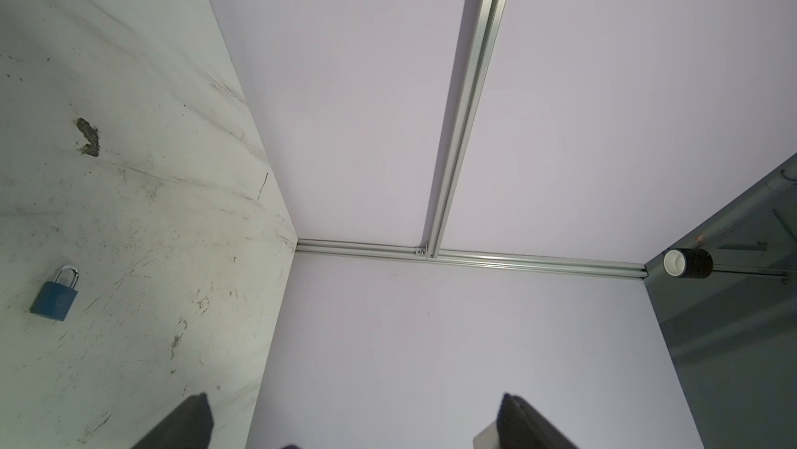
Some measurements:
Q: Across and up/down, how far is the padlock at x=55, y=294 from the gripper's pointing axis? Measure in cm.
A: 24.2 centimetres left / 6.9 centimetres down.
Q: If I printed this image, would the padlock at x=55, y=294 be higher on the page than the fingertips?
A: Yes.
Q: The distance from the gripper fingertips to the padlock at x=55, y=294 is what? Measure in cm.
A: About 29.4 centimetres.
